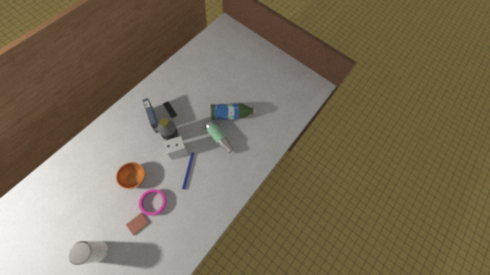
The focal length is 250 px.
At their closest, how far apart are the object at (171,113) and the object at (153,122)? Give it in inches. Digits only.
1.7

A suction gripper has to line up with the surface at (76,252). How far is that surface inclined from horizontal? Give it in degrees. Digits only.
0

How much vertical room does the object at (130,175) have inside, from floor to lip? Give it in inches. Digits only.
1.6

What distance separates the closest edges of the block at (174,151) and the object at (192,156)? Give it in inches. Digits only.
0.6

